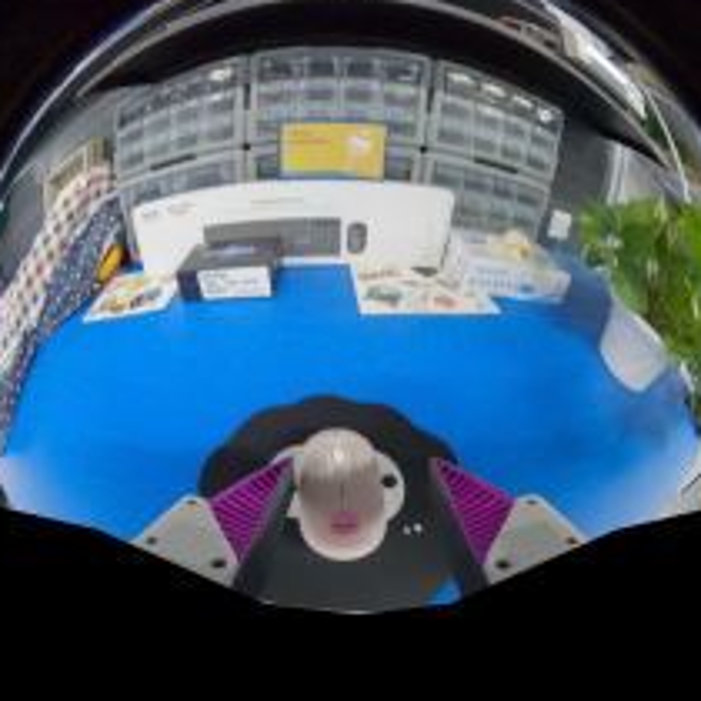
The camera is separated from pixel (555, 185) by 55.0cm.
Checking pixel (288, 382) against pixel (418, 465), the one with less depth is pixel (418, 465).
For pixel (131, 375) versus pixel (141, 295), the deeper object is pixel (141, 295).
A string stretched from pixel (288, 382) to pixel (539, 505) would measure 24.6cm.
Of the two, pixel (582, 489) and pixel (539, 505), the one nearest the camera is pixel (539, 505).
